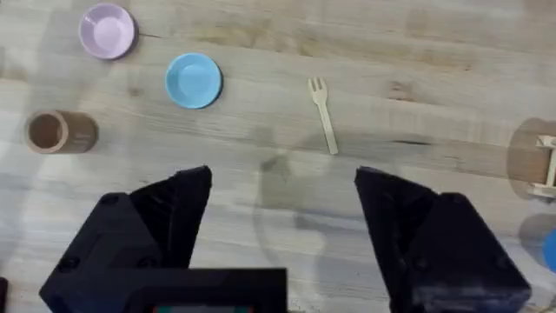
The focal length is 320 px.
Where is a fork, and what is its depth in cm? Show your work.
Pixel: (323, 113)
Opposite edges: (313, 77), (337, 148)
Apparent size = √((337 − 313)² + (148 − 77)²) = 75 px
Real size ≈ 11.0 cm
Distance from the camera = focal length × real size / apparent size = 320 × 11.0 / 75 = 46.9 cm
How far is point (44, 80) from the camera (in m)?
0.460
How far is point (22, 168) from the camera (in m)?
0.461
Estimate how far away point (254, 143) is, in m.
0.462
